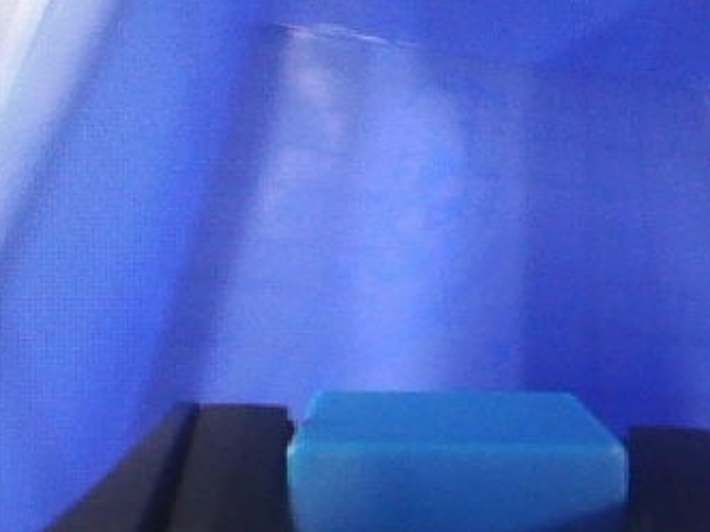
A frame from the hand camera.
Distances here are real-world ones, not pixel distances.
| distance between pixel (226, 247) and pixel (43, 447) | 0.171 m. |
| pixel (127, 69) distance from lens | 0.359 m. |
| pixel (16, 149) camera depth | 0.284 m. |
| pixel (269, 142) depth estimate | 0.525 m. |
